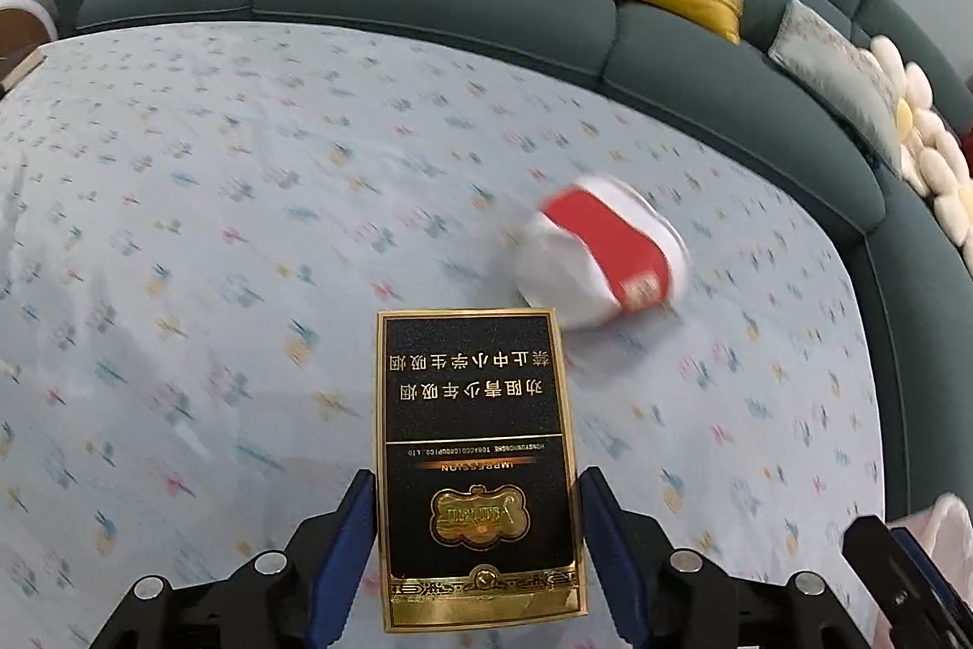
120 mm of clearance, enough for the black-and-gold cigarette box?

Yes.

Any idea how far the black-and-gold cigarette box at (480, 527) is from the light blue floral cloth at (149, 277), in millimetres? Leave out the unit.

217

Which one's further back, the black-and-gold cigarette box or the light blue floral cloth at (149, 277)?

light blue floral cloth

